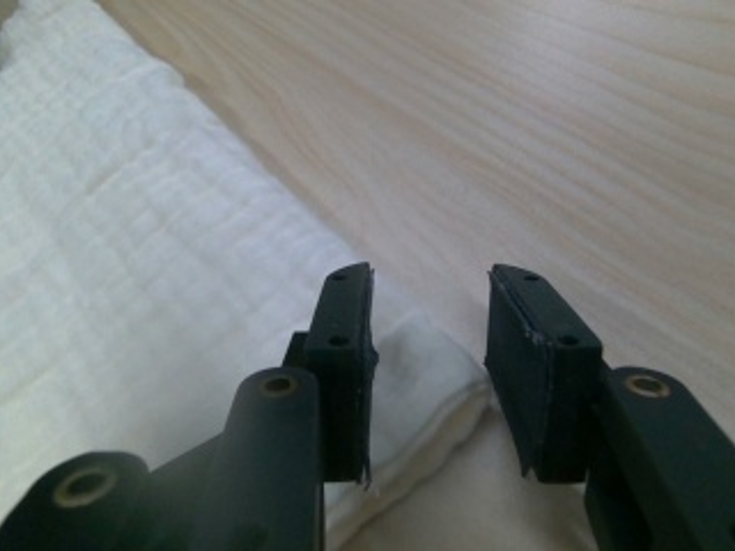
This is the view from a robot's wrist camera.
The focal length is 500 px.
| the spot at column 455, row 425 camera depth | 0.089 meters |
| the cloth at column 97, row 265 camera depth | 0.137 meters |
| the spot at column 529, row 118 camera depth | 0.144 meters |
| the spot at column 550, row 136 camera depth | 0.139 meters |
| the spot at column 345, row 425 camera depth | 0.073 meters |
